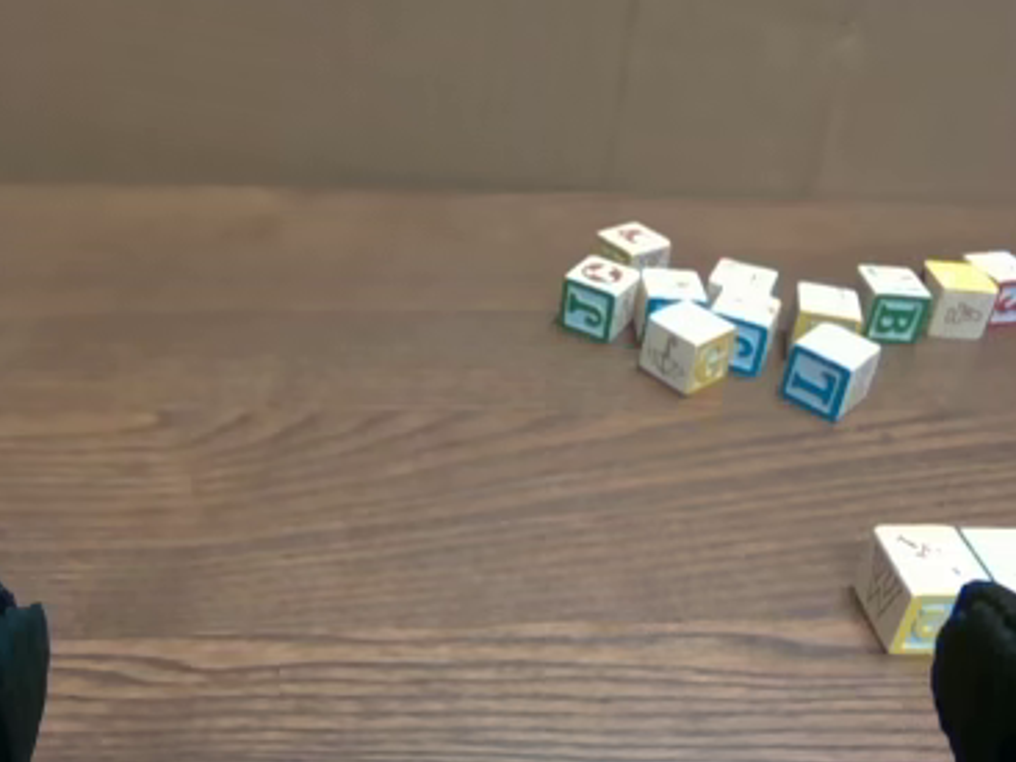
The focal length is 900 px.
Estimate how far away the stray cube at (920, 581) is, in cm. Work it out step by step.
True size ~ 4.0 cm
Edges: (920, 527), (920, 652)
Apparent size = 652 - 527 = 125 px
Depth = focal length * true size / apparent size = 900 * 4.0 / 125 = 28.8 cm
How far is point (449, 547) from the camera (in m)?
0.332
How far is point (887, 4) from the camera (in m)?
0.578
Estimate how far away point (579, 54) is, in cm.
58.5
